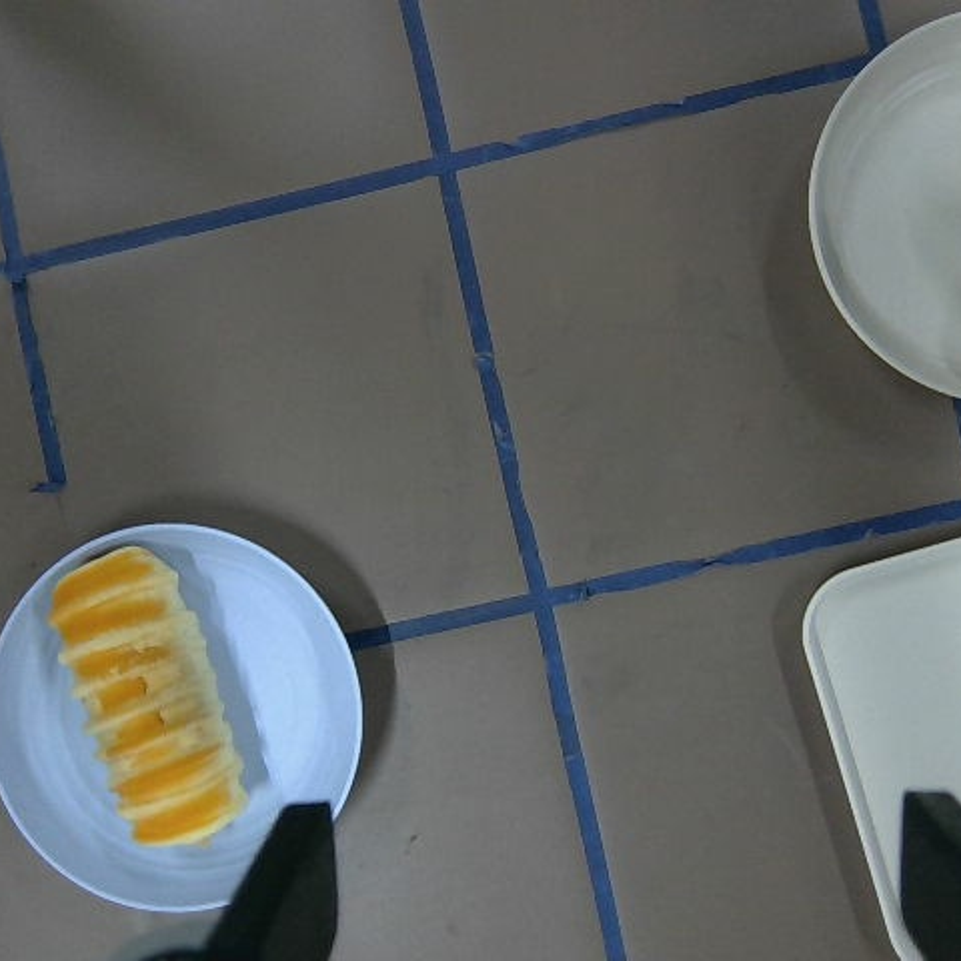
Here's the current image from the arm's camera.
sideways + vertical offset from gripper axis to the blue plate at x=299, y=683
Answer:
Left: 14.3 cm, down: 8.8 cm
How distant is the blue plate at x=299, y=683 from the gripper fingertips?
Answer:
Approximately 37.1 cm
